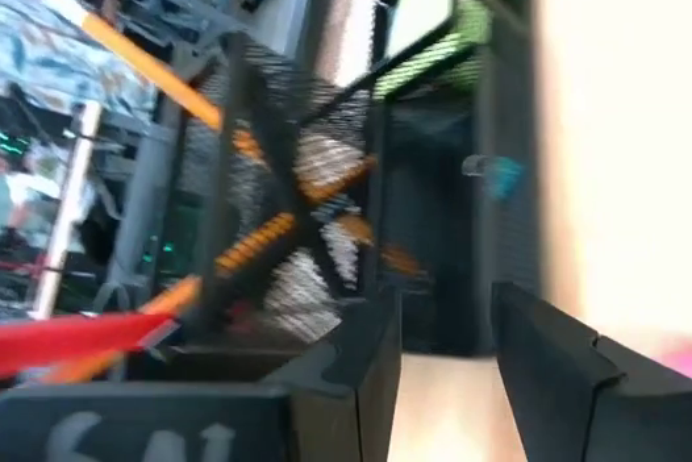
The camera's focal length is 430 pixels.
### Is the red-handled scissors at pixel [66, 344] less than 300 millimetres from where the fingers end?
Yep.

